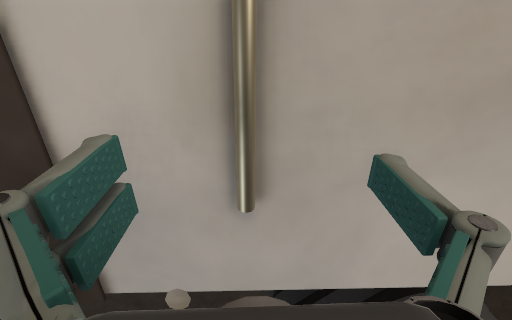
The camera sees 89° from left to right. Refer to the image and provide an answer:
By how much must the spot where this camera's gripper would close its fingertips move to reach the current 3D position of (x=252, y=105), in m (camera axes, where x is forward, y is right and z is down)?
(0.010, 0.001, -0.036)

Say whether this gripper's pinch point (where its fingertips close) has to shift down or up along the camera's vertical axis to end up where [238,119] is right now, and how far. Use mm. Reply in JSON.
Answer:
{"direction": "up", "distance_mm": 29}

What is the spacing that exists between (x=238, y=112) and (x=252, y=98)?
0.011 meters

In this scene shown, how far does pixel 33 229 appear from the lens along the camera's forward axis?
66 mm

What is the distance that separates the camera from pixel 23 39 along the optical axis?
134 mm

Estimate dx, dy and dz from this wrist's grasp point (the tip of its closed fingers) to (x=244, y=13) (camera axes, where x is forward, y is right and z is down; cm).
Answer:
(-1.2, -0.3, -7.4)

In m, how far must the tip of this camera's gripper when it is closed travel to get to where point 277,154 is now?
0.041

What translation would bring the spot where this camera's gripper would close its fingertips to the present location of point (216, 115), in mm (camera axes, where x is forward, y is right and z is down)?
(23, -21, -33)

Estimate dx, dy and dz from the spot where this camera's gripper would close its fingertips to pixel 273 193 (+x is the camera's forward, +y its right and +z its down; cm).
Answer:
(5.1, 1.5, 1.7)

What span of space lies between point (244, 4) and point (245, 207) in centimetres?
11.5

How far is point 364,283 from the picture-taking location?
231 mm

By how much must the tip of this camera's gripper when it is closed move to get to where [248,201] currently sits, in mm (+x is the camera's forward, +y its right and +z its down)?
(39, -2, 21)

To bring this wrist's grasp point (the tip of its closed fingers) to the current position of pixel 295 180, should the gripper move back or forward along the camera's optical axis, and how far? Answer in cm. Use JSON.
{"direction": "forward", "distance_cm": 4.6}

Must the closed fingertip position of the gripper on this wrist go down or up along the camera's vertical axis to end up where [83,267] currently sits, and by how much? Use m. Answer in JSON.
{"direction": "down", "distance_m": 0.033}

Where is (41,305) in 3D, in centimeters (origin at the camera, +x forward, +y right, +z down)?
(5.0, -4.1, 2.8)

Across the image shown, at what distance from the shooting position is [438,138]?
0.167 metres

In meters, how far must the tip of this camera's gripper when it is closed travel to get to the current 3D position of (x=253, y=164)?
0.029

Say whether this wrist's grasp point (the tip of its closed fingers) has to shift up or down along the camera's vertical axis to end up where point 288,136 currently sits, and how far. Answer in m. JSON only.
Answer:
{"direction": "up", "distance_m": 0.021}

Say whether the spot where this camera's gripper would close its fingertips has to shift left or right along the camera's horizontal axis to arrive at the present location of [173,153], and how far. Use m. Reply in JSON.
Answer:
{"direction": "left", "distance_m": 0.050}
